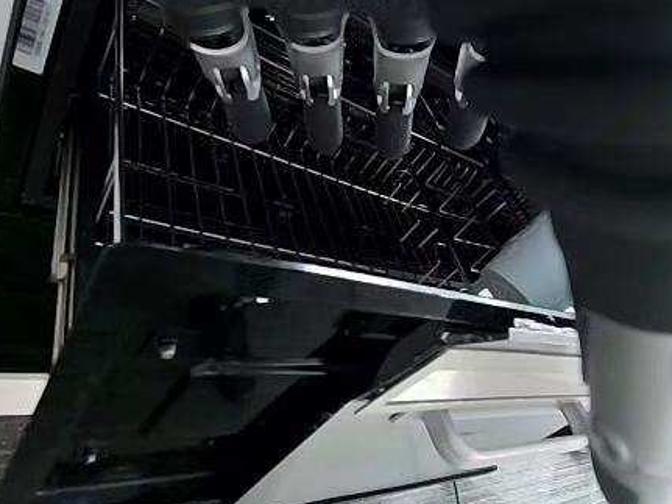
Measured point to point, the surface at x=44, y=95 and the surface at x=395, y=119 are 24.1 centimetres apart.
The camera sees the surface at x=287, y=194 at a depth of 45.4 centimetres.
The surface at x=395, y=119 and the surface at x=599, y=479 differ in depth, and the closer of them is the surface at x=599, y=479.
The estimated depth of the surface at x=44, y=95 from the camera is 30.9 centimetres.
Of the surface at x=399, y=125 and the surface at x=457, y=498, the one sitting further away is the surface at x=457, y=498.
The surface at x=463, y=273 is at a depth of 54.4 centimetres.
